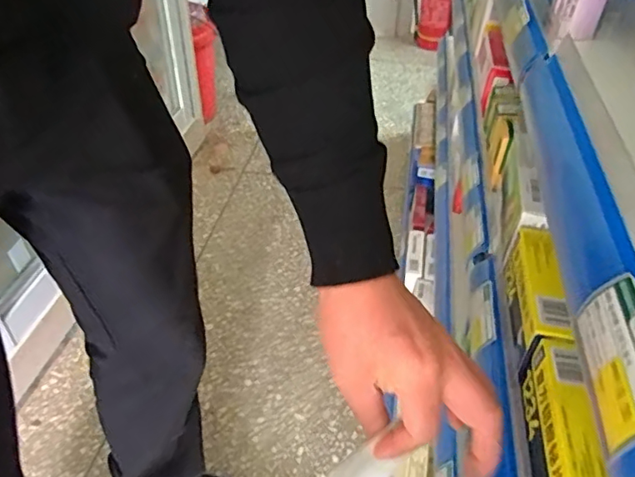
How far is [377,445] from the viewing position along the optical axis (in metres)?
0.353

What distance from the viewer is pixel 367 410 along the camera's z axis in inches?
13.91

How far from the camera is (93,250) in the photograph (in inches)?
20.75

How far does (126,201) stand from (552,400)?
1.276 ft

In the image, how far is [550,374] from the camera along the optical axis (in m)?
0.365

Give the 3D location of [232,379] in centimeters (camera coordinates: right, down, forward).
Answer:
(-16.4, 27.3, 106.1)

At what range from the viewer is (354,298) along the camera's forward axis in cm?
33.2

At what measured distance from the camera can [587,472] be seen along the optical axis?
0.311m

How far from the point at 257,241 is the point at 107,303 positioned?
830mm

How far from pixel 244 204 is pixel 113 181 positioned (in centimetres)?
101.3

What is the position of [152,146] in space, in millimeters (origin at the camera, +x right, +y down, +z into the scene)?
(-156, -87, 517)

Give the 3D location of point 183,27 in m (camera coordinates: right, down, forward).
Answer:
(-0.359, -0.568, 1.474)

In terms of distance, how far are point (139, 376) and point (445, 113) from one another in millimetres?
862

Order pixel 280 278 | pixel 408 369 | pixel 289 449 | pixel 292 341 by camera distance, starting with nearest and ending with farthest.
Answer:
1. pixel 408 369
2. pixel 289 449
3. pixel 292 341
4. pixel 280 278

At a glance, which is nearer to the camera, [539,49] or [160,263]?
[539,49]

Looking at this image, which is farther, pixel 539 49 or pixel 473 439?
pixel 539 49

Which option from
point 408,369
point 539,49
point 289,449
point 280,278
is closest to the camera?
point 408,369

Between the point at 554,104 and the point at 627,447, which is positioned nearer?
the point at 627,447

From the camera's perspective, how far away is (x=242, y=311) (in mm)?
1214

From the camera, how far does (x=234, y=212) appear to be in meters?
1.506

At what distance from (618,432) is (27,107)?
0.430 meters

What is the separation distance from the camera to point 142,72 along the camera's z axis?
0.517 metres

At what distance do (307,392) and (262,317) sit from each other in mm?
220
